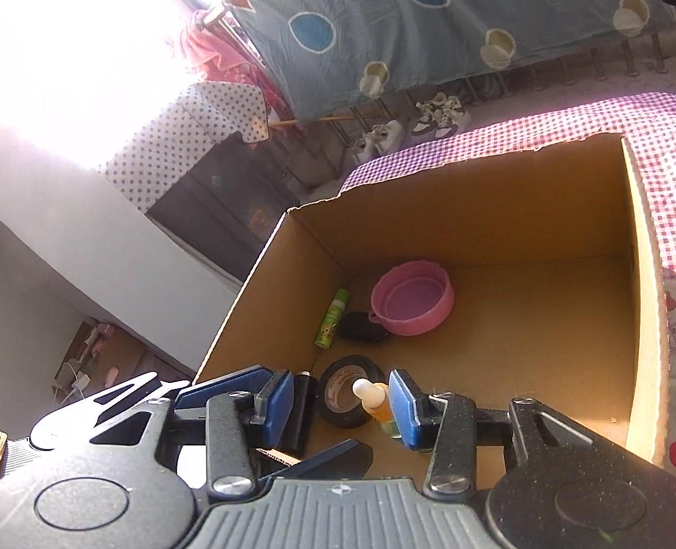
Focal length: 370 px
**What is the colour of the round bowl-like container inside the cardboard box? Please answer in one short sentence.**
The round container is pink.

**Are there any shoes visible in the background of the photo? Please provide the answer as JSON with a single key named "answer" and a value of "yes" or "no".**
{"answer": "yes"}

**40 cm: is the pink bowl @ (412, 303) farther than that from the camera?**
nope

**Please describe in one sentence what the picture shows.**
The picture shows a gripper with two dark jaws reaching into an open cardboard box that holds several small items, with patterned fabrics and footwear in the room beyond.

